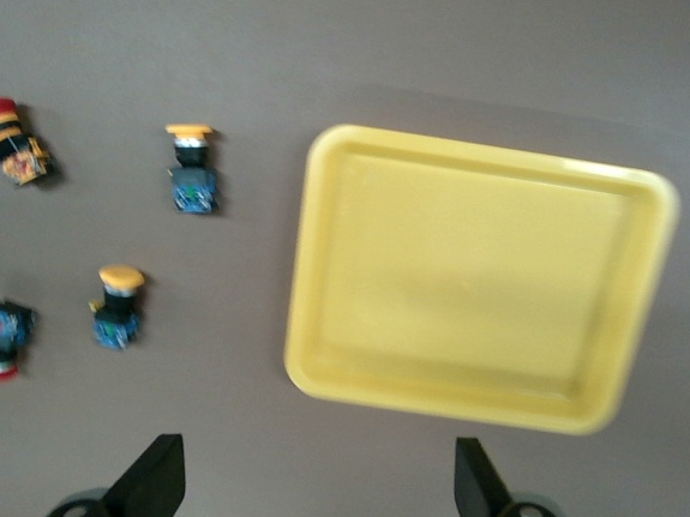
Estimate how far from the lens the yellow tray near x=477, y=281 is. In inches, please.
Close to 18.2 inches.
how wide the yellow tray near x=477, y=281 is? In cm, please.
Just about 33.5 centimeters.
